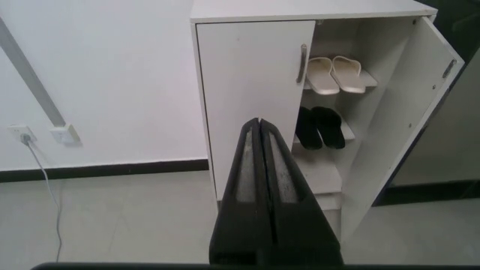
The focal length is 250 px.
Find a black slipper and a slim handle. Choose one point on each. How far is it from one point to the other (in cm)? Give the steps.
Black slipper: pixel (327, 117), depth ≈ 83.6 cm
Slim handle: pixel (304, 46), depth ≈ 50.4 cm
Difference in the image plane ≈ 20.3 cm
Depth difference = 83.6 - 50.4 = 33.2 cm
Straight-line distance = √(difference in the image plane² + depth difference²) = √(20.3² + 33.2²) = 38.9 cm
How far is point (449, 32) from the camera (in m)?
0.617
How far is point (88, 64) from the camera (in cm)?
76.5
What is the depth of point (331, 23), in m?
0.758
